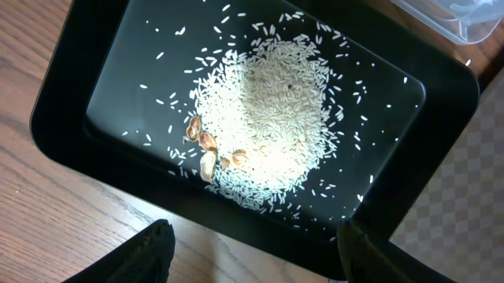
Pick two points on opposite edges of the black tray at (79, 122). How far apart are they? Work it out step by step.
True size ~ 26.8 cm
Edge pixels: (65, 25), (430, 175)
Size in pixels = sqrt((430 - 65)**2 + (175 - 25)**2) = 395 px
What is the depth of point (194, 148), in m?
0.214
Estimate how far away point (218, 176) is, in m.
0.221
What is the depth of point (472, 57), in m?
0.214
